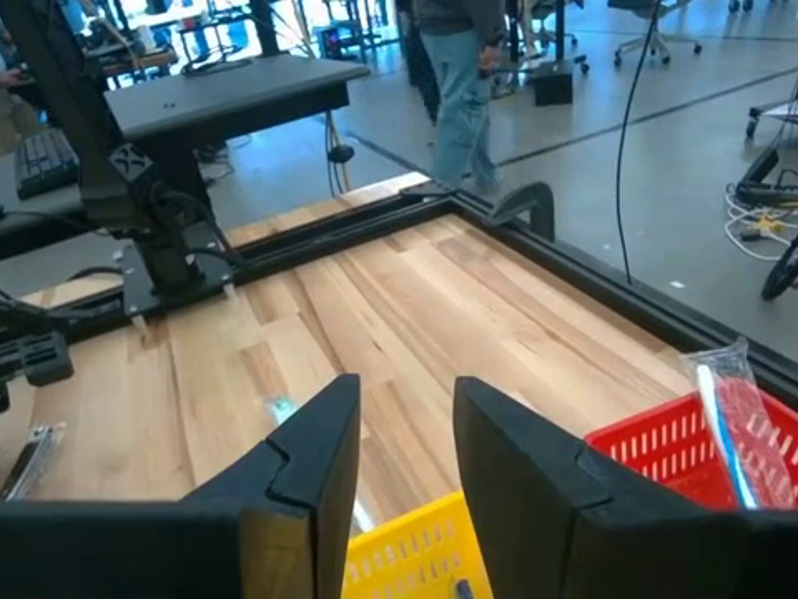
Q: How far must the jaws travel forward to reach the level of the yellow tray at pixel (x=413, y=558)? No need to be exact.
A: 5 in.
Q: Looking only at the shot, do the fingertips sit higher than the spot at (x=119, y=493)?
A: Yes.
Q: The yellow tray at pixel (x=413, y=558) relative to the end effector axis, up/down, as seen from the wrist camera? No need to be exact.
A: Down 7 in.
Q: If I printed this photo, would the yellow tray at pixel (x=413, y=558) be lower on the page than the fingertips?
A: Yes.
